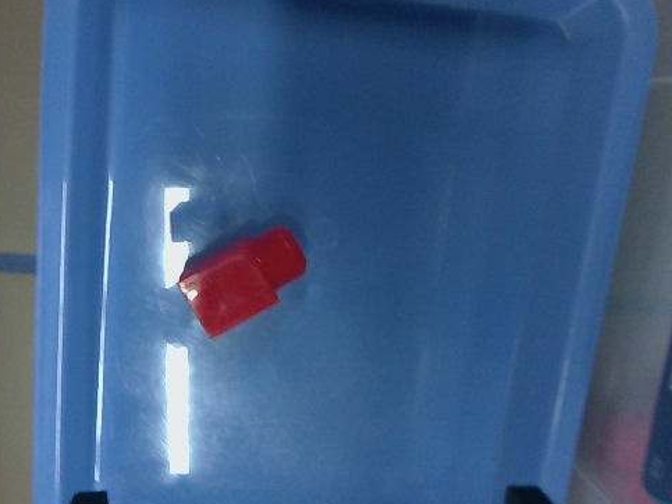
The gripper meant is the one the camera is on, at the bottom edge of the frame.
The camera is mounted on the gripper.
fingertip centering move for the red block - 24 mm left and 36 mm up
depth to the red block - 292 mm
